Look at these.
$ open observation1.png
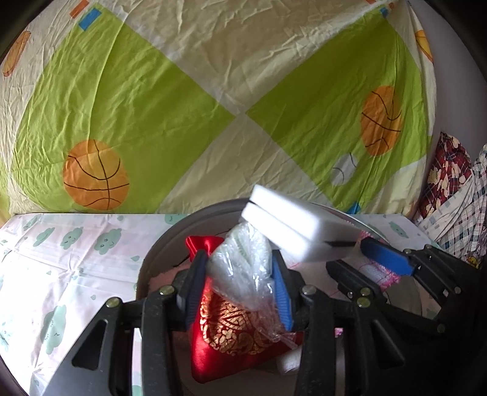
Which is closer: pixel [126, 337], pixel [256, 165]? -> Pixel [126, 337] is nearer.
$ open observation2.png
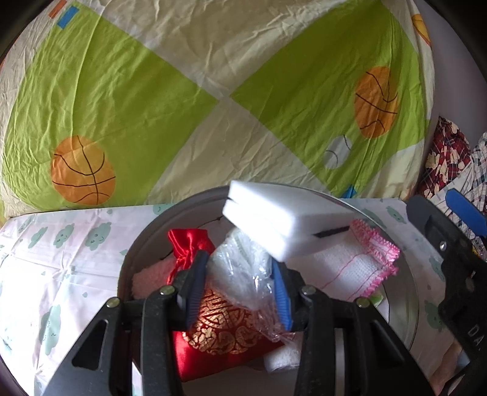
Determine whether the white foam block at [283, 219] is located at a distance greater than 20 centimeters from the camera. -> No.
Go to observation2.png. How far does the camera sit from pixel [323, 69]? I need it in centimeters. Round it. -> 21 centimeters, roughly.
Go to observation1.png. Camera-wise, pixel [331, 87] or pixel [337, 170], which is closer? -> The nearer one is pixel [331, 87].
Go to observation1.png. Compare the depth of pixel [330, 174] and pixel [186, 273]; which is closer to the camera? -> I'd say pixel [186, 273].
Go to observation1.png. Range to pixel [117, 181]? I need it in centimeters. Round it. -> 26 centimeters, roughly.
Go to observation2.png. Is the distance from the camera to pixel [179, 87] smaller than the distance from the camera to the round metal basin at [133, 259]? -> No.
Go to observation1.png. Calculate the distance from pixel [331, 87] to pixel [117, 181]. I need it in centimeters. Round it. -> They're about 39 centimeters apart.
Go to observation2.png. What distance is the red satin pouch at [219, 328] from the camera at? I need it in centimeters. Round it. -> 9 centimeters, roughly.
